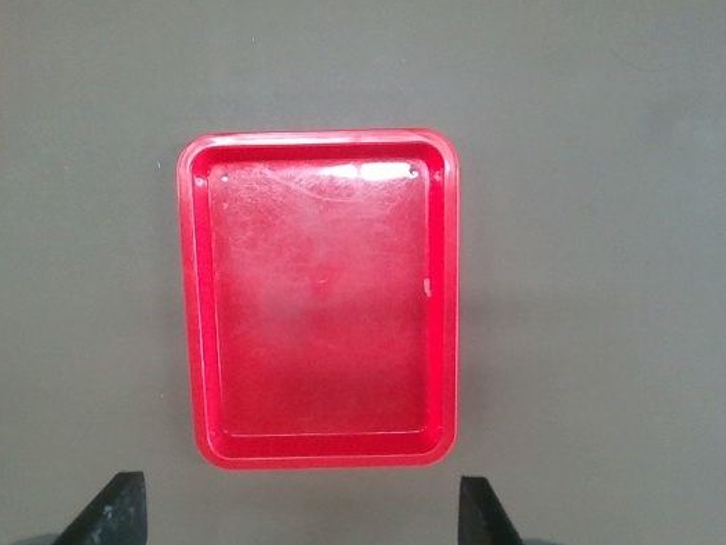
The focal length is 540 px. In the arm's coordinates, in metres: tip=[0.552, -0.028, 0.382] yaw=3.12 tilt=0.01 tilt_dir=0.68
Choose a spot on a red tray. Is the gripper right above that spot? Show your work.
Red tray: pixel (319, 305)
Where the gripper would land: (332, 305)
Gap right in the image ≈ -0.013 m
Gap up in the image ≈ 0.000 m
Image right, in the arm's axes = (cos(yaw), sin(yaw)) = (cos(3.12), sin(3.12)) = (-1.000, 0.022)
Image up, in the arm's axes = (-sin(yaw), cos(yaw)) = (-0.022, -1.000)
Move = gap right × image right + gap up × image up = -0.013 × (-1.000, 0.022) + 0.000 × (-0.022, -1.000) = (0.013, 0.000) m
Goal = tip + move = (0.552, -0.028) + (0.013, 0.000) = (0.565, -0.028) m
Length of the move = √(0.013² + 0.000²) = 0.013 m
Lined up (within 0.02 m)? 0.013 < 0.02, so yes
